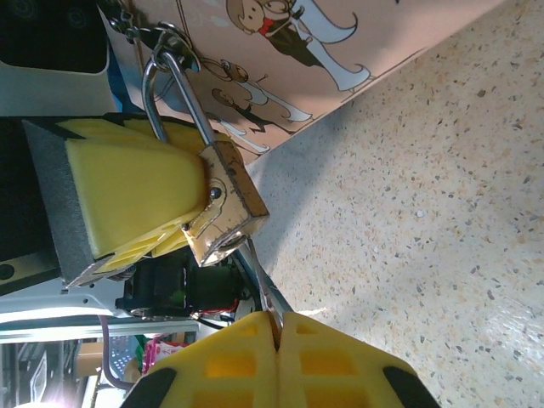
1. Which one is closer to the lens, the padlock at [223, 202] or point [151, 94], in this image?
The padlock at [223, 202]
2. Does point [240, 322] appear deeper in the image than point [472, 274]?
No
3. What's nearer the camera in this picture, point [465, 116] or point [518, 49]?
Point [518, 49]
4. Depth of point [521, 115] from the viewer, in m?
About 0.129 m
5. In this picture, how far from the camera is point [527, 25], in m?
About 0.129 m
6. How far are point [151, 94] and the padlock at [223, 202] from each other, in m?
About 0.059 m
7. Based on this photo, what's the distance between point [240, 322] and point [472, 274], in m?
About 0.113 m
